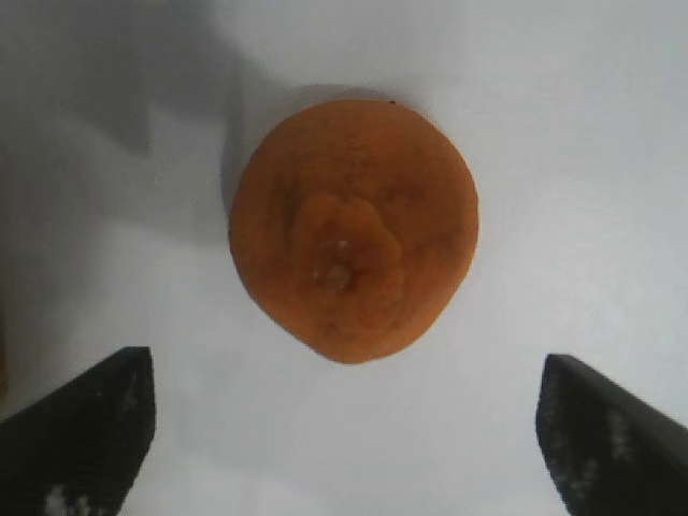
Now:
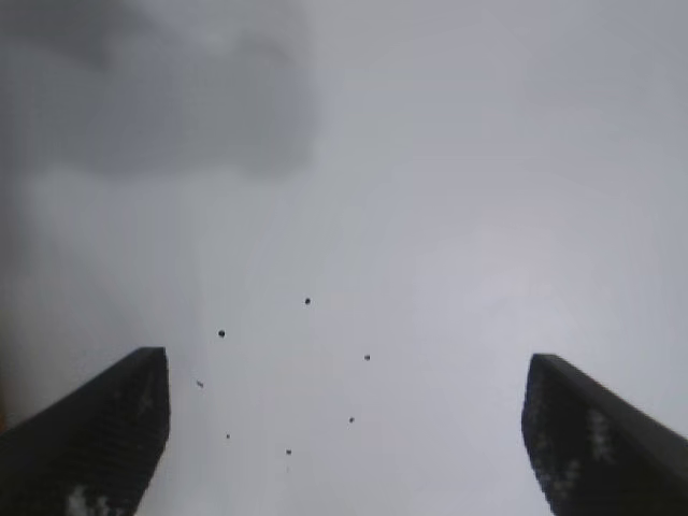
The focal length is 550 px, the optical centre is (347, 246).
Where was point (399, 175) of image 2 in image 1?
out of view
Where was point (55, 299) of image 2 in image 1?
[55, 72]
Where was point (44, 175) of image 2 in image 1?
out of view
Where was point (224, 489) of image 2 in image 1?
[268, 349]
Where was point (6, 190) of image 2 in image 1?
out of view
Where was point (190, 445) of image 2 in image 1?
[227, 286]
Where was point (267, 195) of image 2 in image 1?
out of view
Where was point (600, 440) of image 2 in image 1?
on the gripper
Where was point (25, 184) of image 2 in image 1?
out of view
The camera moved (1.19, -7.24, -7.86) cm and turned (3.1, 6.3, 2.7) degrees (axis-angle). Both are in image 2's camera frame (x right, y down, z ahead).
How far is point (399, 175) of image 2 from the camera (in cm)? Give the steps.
Match in image 1: out of view, so can't triangulate
Estimated depth ≈ 26.4 cm
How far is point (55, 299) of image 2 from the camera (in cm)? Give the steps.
Match in image 1: (55, 72)
Lens distortion: small
Corrected for the turn = (55, 72) rotated by (-3.1, -6.3, -2.7) degrees = (-30, 110)
Parallax in y = 110 - 299 = -189 px
Pixels from centre = 110 - 246 = -136 px
Depth = (focal length × move down - pixels from centre × move ahead) / parallax = (550 × (-7.24) - (-136) × (-7.86)) / (-189) = (-3982 - 1068.96) / (-189) = -5050.96 / (-189) = 26.7 cm
